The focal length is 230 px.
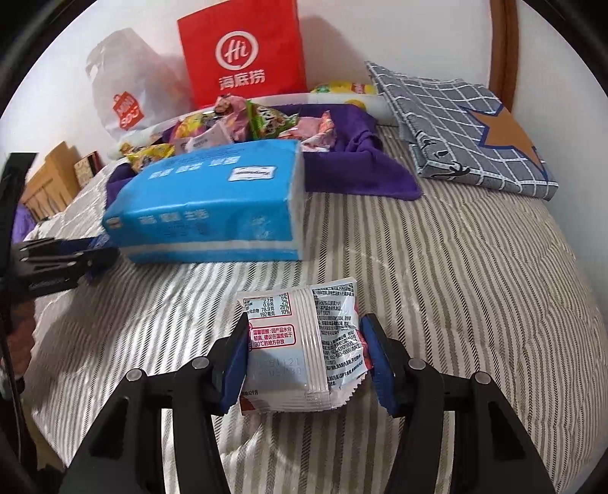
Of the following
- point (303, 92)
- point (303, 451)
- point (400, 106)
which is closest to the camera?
point (303, 451)

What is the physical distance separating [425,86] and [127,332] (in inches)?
21.90

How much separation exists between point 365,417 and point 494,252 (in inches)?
6.52

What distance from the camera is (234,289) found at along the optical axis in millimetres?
147

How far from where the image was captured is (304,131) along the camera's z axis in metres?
0.266

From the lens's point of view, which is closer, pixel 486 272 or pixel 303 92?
pixel 486 272

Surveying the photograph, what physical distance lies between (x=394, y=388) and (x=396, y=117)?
335 mm

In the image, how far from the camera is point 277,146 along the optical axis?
153 mm

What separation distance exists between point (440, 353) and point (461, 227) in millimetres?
121

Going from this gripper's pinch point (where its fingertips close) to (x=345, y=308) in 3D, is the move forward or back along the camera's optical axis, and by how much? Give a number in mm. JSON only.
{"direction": "back", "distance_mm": 19}

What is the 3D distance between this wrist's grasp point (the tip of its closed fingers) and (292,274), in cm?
3.8

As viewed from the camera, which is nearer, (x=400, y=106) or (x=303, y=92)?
(x=400, y=106)

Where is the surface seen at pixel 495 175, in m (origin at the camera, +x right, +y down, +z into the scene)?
(0.218, -0.097, 0.196)

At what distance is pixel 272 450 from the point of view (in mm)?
86

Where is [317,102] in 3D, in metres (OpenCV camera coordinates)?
(0.013, -0.252, 0.317)

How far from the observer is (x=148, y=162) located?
231 mm

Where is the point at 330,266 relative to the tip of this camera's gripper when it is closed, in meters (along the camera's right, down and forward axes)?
(0.014, -0.031, 0.027)

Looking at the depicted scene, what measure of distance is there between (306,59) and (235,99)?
265 mm

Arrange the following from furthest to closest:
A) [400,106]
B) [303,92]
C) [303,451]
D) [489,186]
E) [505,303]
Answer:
[303,92]
[400,106]
[489,186]
[505,303]
[303,451]

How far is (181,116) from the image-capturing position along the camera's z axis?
0.346 m

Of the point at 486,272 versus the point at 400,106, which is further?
the point at 400,106

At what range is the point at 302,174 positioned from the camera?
171mm

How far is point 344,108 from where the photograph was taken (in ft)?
0.989

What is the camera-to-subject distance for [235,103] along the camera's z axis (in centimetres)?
25.9

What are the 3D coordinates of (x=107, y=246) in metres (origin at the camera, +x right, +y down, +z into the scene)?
(-0.195, -0.012, 0.164)

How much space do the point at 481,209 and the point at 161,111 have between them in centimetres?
58.0

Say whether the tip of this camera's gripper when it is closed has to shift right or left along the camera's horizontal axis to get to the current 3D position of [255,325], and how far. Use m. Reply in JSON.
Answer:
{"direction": "left", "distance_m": 0.026}
